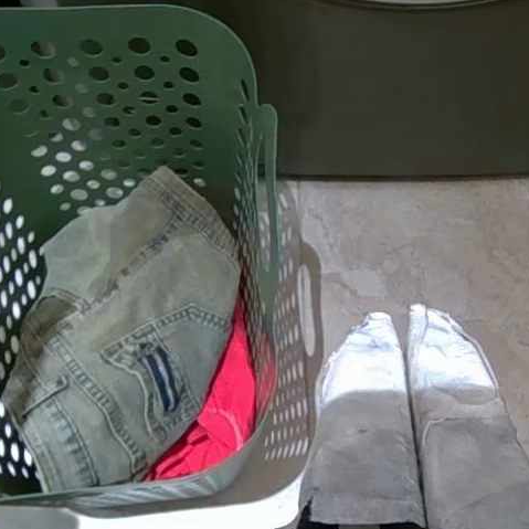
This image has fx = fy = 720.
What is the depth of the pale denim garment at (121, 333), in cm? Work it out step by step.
Actual size ≈ 19.4 cm
Edge pixels: (31, 308), (219, 361)
Apparent size = sqrt((219 - 31)^2 + (361 - 308)^2) = 195 px
Distance from the camera = focal length * actual size / apparent size = 720 * 19.4 / 195 = 71.6 cm
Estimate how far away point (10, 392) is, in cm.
65.2
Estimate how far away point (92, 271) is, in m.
0.721
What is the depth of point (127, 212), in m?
0.737
